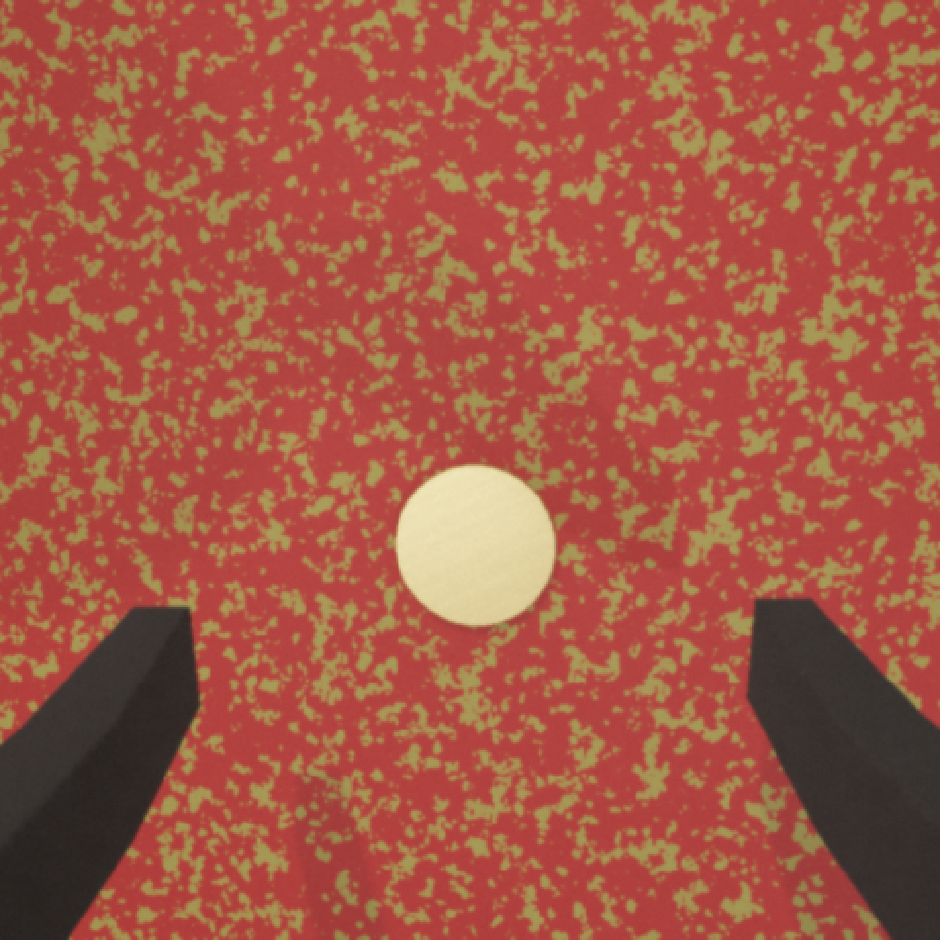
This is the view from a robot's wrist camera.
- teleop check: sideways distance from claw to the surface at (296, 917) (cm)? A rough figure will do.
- Maybe 3 cm left.
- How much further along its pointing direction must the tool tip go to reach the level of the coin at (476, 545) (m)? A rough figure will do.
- Around 0.03 m to go.
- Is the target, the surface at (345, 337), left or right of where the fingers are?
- Left, as far as I can tell.
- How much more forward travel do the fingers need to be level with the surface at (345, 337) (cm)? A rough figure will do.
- The surface at (345, 337): 4 cm.
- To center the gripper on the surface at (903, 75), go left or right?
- Confirmed: right.
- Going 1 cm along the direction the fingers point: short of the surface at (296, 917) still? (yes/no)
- yes
